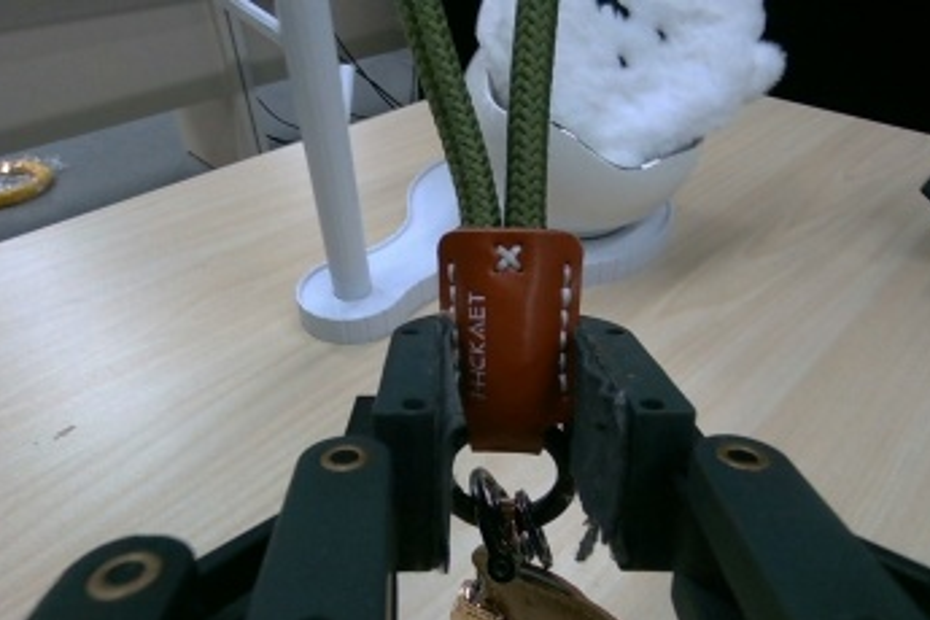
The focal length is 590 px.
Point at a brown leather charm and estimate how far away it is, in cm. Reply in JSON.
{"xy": [510, 268], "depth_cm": 9.8}
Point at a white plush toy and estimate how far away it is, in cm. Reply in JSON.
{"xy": [664, 60], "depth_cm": 29.6}
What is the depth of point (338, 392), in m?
0.27
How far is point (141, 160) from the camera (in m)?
1.93
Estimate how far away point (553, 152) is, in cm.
28.2
